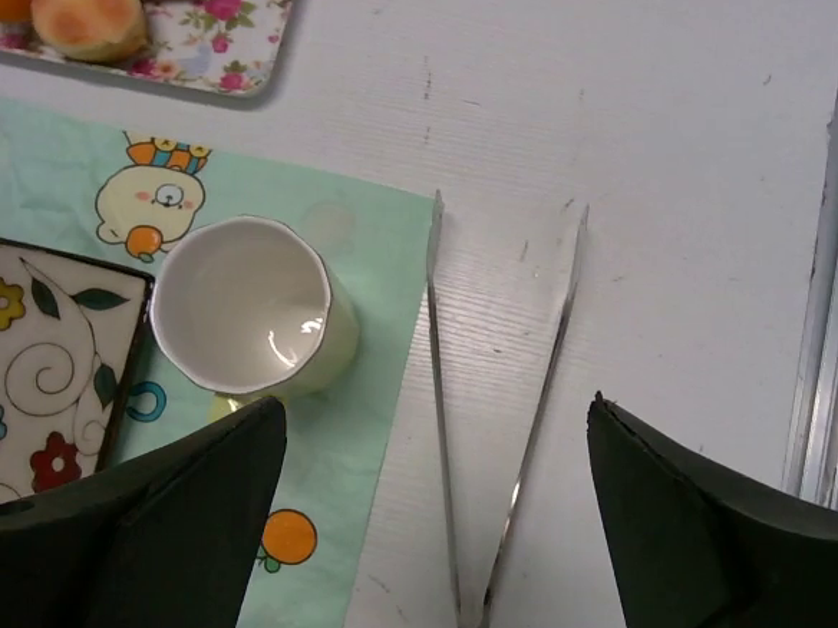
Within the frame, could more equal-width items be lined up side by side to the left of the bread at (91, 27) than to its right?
no
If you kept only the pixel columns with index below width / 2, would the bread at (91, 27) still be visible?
yes
